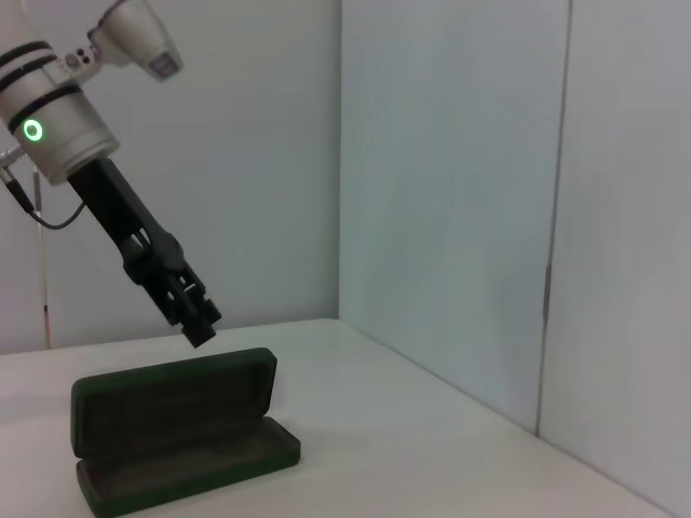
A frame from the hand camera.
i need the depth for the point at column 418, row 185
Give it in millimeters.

The depth is 725 mm.

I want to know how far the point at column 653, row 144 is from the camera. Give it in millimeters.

I'd say 460 mm.

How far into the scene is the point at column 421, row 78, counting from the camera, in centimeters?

Somewhere near 70.9 cm.

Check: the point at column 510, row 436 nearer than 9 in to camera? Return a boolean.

False

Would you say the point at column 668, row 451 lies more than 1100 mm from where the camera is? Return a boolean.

False

